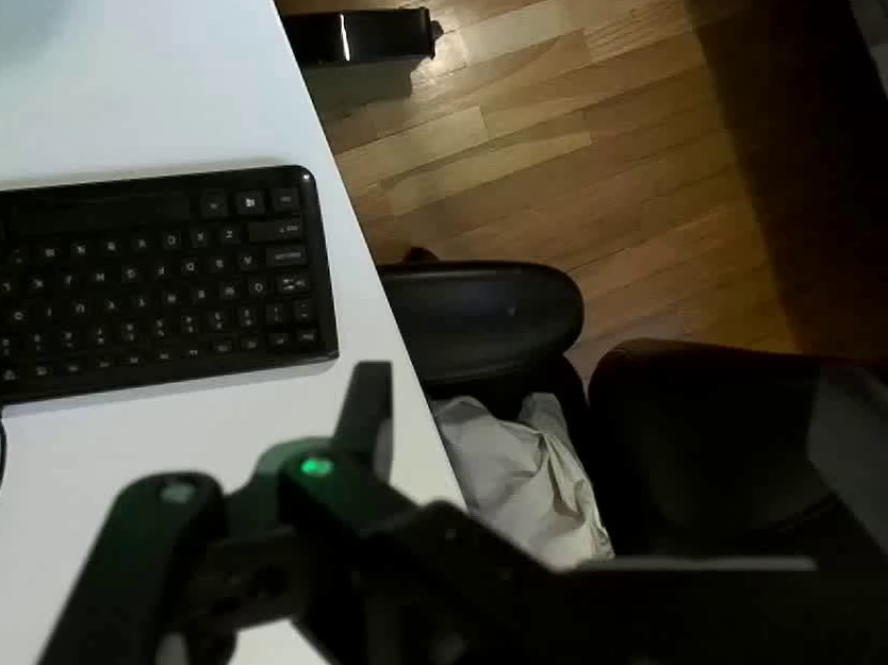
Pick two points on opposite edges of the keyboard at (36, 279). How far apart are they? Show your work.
Real span ≈ 13.7 cm
Edges: (24, 189), (52, 397)
Span in the image = √((52 − 24)² + (397 − 189)²) = 210 px
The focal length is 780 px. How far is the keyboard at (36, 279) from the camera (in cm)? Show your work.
Distance from the camera = focal length × real span ÷ span in the image = 780 × 13.7 ÷ 210 = 50.9 cm
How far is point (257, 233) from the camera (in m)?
0.533
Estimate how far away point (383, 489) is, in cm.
11.1
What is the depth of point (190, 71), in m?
0.536
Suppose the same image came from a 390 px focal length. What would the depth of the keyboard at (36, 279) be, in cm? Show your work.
Distance from the camera = focal length × real span ÷ span in the image = 390 × 13.7 ÷ 210 = 25.4 cm
